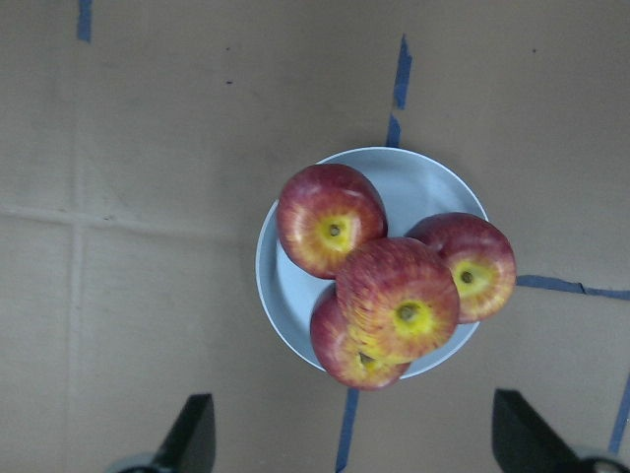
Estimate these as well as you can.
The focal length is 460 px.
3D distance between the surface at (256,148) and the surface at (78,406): 26.7 centimetres
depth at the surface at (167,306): 37.1 centimetres
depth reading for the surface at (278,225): 29.8 centimetres
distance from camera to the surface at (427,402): 39.0 centimetres
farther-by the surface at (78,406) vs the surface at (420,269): 15.5 centimetres
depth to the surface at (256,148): 34.6 centimetres
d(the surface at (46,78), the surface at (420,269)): 30.2 centimetres
